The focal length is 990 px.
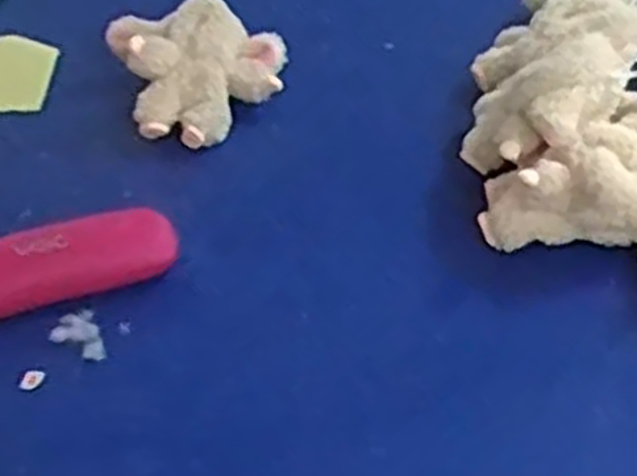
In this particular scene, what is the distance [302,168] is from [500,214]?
0.156 metres

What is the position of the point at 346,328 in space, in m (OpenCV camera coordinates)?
(0.016, 0.052, 0.563)

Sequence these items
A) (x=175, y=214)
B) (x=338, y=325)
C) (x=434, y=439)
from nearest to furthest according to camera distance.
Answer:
(x=434, y=439) → (x=338, y=325) → (x=175, y=214)

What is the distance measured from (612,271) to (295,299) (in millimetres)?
192

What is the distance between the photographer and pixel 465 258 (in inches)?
24.19

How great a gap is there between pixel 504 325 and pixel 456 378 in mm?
52

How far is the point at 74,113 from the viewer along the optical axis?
2.472 ft

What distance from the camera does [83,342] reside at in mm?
579

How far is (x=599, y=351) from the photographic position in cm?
53.8

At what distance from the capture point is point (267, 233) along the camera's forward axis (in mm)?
641

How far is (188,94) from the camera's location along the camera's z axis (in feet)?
2.334

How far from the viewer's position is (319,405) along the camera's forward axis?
0.523 metres

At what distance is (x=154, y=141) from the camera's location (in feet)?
2.317

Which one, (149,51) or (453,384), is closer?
(453,384)

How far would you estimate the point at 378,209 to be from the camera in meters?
0.652

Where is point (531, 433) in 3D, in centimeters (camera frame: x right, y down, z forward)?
(11.3, 10.4, 51.4)

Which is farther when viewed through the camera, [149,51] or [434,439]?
[149,51]

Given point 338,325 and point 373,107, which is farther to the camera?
point 373,107

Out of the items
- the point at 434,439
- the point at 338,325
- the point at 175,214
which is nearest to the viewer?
the point at 434,439

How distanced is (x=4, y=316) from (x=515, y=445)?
0.304 metres

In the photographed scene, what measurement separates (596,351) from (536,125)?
0.146 meters

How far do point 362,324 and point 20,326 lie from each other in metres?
0.200

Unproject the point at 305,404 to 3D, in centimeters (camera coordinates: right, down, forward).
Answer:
(-0.7, 8.8, 52.4)
